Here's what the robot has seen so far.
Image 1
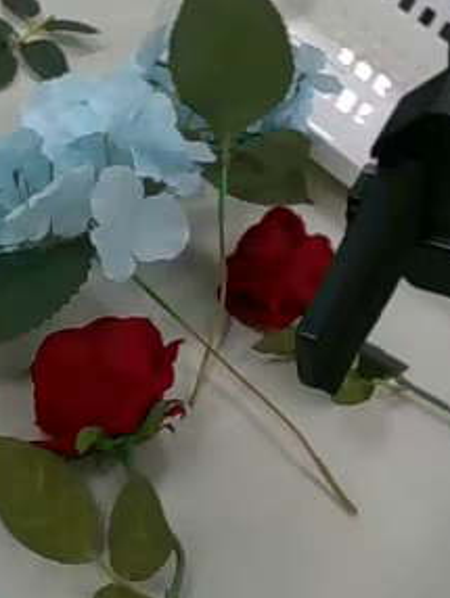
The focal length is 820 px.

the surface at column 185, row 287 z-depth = 54.8 centimetres.
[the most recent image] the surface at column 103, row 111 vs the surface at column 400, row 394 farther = The surface at column 400, row 394.
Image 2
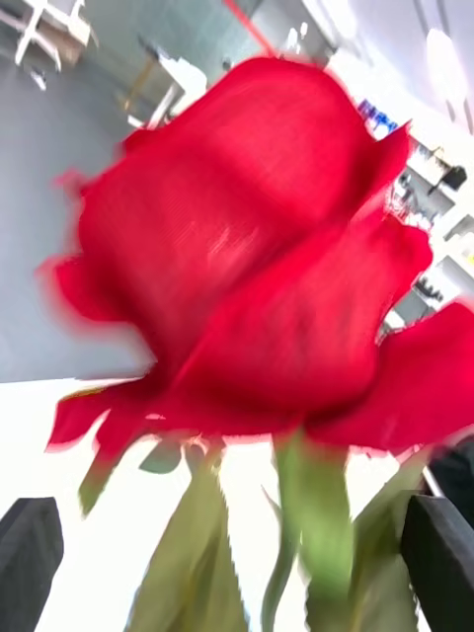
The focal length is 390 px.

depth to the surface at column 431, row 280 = 369.7 centimetres.
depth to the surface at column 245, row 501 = 57.4 centimetres.
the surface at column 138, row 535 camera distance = 43.3 centimetres.
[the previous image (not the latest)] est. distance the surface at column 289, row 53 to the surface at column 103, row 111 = 15.4 centimetres.
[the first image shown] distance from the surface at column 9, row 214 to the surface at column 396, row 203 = 31.6 centimetres.
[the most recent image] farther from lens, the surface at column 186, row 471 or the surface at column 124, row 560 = The surface at column 186, row 471.
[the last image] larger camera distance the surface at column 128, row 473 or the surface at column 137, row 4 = The surface at column 137, row 4.
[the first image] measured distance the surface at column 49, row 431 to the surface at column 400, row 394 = 25.9 centimetres.
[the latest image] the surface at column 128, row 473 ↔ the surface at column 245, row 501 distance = 19.2 centimetres.
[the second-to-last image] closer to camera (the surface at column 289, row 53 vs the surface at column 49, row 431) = The surface at column 49, row 431.
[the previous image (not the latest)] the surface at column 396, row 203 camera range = 19.7 centimetres.
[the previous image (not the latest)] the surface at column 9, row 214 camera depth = 46.6 centimetres.
